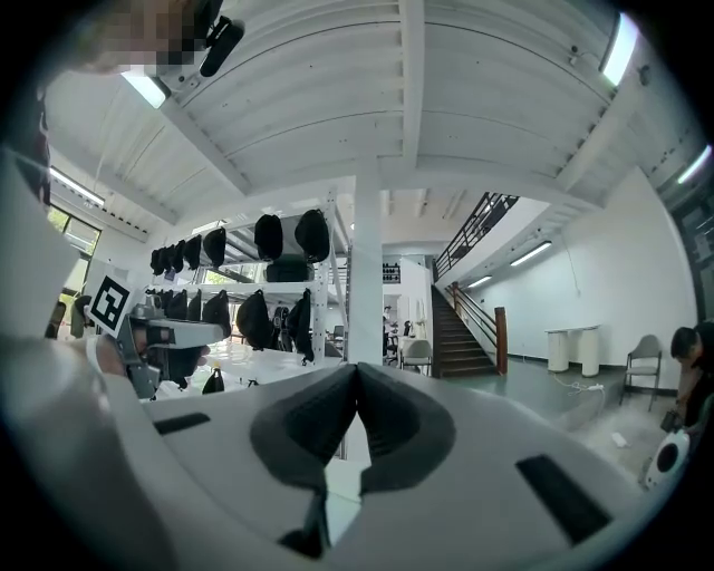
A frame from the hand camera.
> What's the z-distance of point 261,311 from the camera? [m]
The depth is 0.67 m.
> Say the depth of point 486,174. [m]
I'd say 1.24 m.
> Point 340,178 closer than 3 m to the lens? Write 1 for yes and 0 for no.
1
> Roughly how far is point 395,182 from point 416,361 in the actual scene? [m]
Close to 2.36 m.
